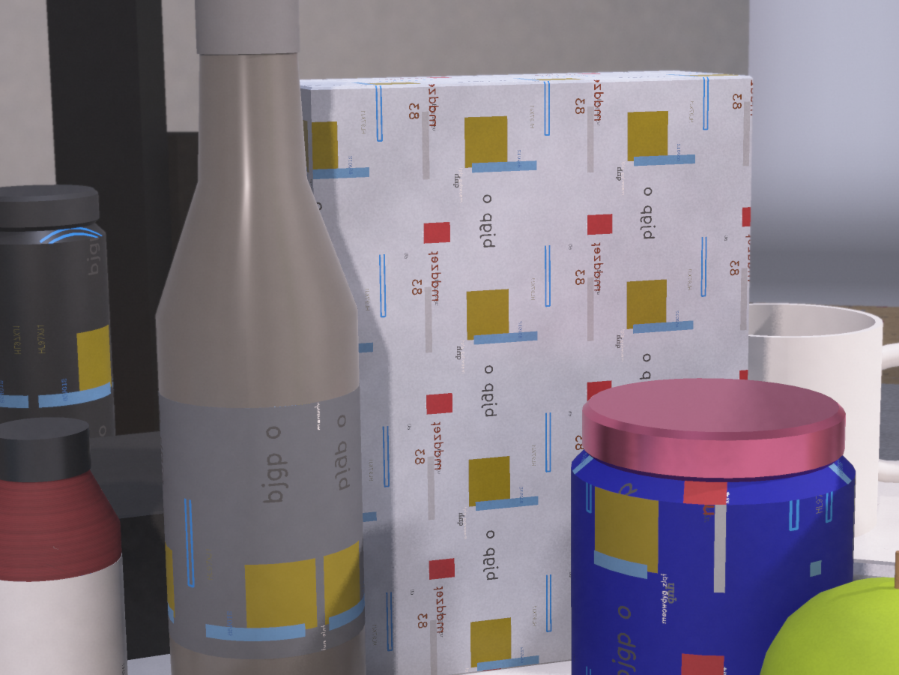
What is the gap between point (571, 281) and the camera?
60.4 cm

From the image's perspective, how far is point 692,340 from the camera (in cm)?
62.2

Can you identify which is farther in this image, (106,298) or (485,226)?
(106,298)

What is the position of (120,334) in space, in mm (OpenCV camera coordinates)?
(-486, -5, 2647)

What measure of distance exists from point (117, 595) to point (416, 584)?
107 millimetres

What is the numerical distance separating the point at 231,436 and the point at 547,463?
0.462ft

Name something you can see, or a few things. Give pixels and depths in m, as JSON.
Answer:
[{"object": "box", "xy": [516, 319], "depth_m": 0.601}]

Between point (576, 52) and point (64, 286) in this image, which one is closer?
point (64, 286)

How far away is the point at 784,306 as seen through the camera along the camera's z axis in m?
0.827

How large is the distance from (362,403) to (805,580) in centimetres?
15.7

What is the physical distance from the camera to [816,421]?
1.718 feet

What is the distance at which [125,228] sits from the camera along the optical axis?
8.578 feet

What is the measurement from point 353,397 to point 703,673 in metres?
0.130

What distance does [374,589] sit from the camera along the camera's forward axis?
60.2 centimetres

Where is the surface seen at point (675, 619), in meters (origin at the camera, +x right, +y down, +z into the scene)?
(0.066, 0.082, 0.520)

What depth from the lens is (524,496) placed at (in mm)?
613

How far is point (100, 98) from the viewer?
258.9cm

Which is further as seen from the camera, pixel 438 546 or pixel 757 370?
pixel 757 370
